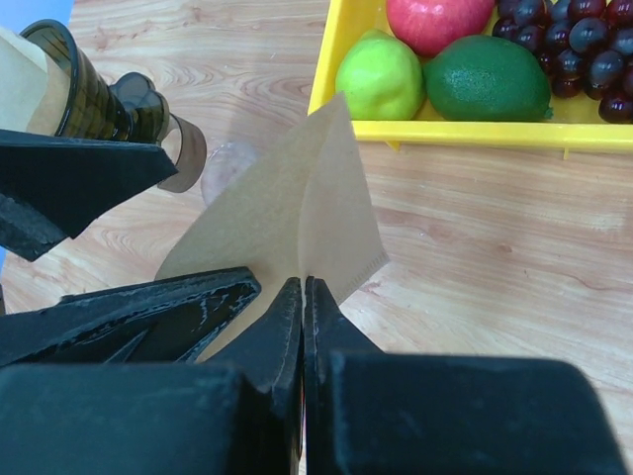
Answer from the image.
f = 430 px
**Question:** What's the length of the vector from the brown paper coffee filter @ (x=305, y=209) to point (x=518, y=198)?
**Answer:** 0.240m

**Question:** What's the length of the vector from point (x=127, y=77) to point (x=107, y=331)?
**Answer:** 0.288m

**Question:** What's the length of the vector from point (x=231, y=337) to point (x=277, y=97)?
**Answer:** 0.347m

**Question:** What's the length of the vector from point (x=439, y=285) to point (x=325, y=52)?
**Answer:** 0.209m

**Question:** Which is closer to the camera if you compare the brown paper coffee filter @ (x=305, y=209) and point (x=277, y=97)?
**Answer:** the brown paper coffee filter @ (x=305, y=209)

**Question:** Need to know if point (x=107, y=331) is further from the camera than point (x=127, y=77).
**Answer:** no

